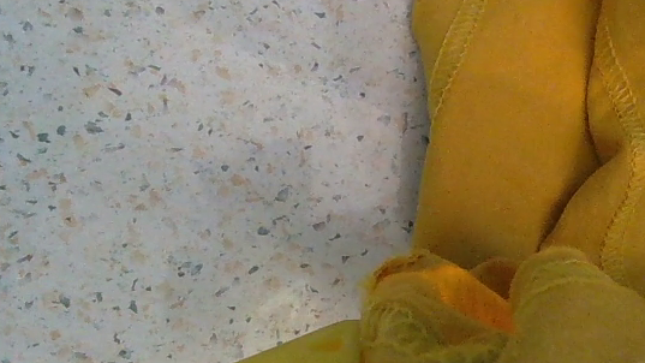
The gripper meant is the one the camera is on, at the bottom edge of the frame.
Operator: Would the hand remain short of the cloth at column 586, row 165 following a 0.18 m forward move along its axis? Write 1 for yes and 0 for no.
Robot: 0
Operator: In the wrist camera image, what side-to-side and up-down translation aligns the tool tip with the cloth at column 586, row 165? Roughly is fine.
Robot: Roughly 0.07 m right and 0.01 m up.
